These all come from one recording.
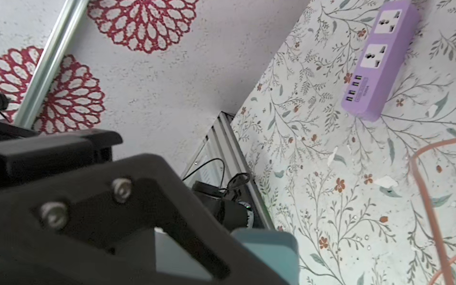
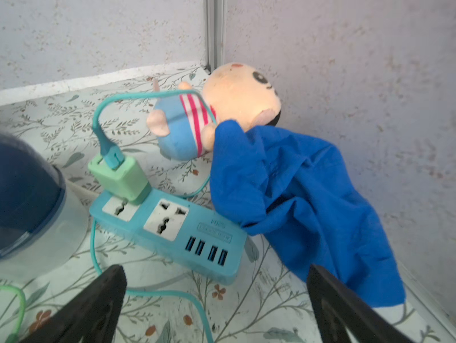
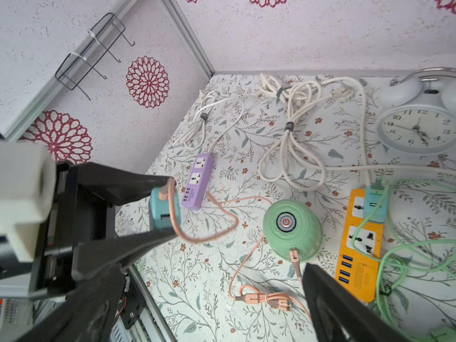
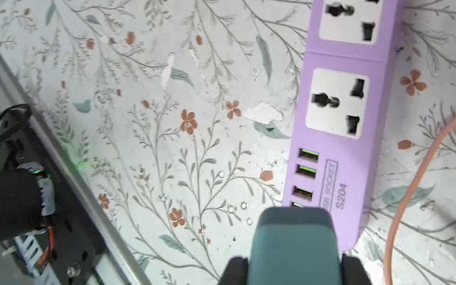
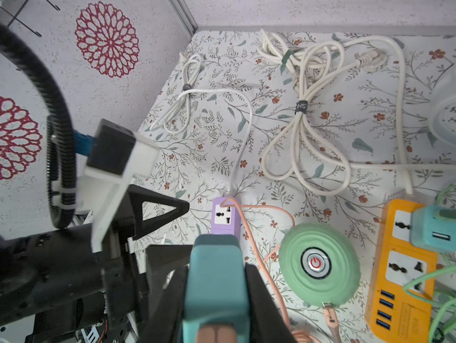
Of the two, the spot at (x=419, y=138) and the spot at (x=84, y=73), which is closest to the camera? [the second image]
the spot at (x=419, y=138)

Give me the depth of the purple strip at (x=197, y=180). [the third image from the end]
about 54.6 cm

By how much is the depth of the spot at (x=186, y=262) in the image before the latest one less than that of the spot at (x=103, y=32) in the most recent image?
20.5 cm

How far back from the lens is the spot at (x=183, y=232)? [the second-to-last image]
about 29.3 cm

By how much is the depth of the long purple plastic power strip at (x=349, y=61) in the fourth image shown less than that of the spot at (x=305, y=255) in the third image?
12.7 cm

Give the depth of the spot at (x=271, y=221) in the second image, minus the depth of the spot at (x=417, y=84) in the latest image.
-15.5 cm

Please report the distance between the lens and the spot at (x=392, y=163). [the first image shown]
about 38.1 cm

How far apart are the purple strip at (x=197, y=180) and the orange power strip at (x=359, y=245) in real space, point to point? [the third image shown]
about 38.0 cm

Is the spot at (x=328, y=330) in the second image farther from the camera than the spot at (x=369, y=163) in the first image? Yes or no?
no

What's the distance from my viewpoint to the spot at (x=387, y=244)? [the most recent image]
about 26.1 cm

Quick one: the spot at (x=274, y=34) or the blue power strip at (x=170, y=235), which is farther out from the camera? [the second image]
the spot at (x=274, y=34)

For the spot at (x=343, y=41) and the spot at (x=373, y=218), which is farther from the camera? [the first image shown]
the spot at (x=343, y=41)

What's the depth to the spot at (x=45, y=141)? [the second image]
about 28.5 cm

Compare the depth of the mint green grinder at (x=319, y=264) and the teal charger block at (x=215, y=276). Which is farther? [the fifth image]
the mint green grinder

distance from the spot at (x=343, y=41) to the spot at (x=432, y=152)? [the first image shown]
about 25.6 cm

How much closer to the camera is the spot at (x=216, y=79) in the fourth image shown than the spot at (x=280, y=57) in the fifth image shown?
17.3 cm

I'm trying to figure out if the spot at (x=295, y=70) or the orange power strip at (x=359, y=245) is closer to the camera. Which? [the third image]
the orange power strip at (x=359, y=245)

